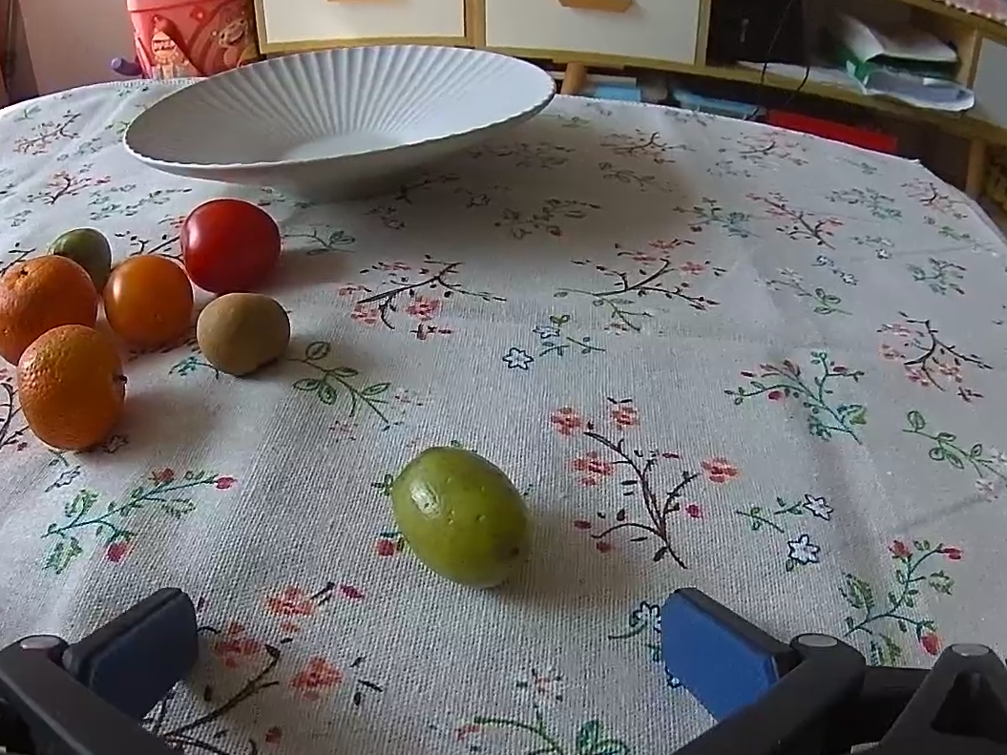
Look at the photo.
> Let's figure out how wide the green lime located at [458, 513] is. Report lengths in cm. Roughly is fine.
3
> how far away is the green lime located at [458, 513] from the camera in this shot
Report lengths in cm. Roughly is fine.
15
